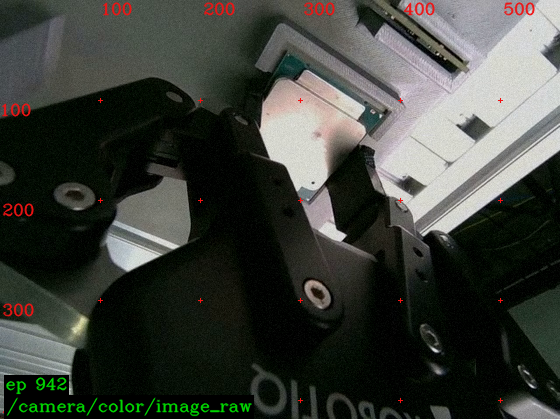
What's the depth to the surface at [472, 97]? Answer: 15.0 centimeters
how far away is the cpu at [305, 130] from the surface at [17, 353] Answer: 33.7 centimeters
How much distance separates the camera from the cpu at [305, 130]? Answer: 14.9 centimeters
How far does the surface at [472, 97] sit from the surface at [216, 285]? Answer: 14.2 centimeters
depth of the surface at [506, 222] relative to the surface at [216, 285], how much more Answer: 121.6 centimeters
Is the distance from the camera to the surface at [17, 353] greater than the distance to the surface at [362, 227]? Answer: yes
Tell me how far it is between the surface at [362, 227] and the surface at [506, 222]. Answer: 141.1 centimeters
